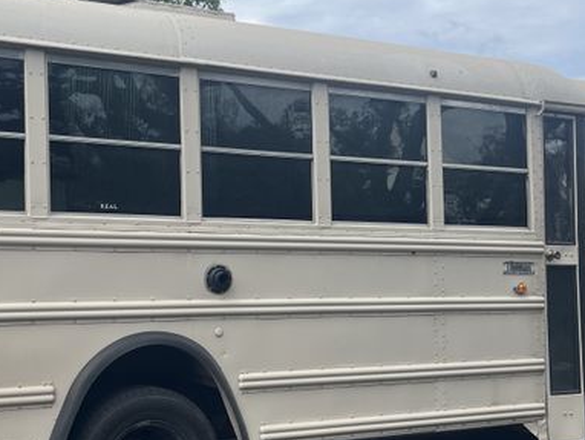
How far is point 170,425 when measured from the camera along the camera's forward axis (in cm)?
536

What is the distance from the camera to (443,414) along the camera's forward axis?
637 cm

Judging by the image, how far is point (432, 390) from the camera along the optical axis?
634 cm

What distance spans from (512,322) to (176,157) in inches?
99.4

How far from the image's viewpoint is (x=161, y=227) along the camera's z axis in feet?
17.8

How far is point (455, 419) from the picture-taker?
643 centimetres

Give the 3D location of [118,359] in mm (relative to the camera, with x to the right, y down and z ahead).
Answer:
(-863, 692, 5260)

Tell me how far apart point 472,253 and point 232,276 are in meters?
1.77

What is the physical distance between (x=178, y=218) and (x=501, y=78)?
2.57 meters

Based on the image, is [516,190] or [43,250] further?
[516,190]

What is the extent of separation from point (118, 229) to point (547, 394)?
10.4ft

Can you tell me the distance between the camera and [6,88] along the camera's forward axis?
5.04m

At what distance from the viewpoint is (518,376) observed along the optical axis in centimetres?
676

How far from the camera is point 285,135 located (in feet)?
19.4

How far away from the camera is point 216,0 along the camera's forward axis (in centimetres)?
1734

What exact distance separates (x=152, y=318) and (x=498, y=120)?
2805 mm

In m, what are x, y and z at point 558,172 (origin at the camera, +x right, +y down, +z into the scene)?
(1.77, -0.31, 7.28)

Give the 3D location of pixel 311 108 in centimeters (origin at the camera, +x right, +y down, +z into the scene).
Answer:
(10, -62, 604)

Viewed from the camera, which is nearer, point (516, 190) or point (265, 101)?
point (265, 101)

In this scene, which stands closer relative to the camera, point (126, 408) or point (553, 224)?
point (126, 408)

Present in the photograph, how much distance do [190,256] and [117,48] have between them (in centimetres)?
111
